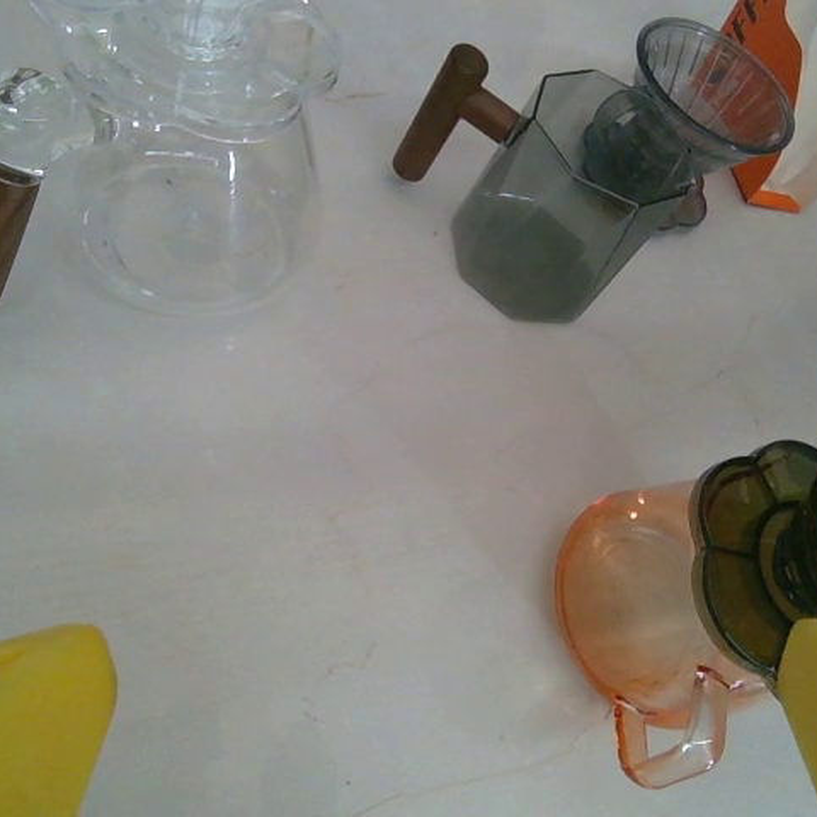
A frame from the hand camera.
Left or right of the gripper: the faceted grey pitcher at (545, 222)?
Should be right.

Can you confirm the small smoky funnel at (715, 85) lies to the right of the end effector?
yes

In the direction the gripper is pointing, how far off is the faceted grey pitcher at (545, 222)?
Around 0.245 m to go.

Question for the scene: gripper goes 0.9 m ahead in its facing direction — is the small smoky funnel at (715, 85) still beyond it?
no

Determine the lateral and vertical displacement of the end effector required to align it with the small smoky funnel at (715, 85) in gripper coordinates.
Move the gripper 0.171 m right and 0.074 m up.

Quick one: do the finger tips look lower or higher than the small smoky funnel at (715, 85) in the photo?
In the photo, the finger tips appear lower than the small smoky funnel at (715, 85).

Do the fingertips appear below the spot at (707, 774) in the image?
No.

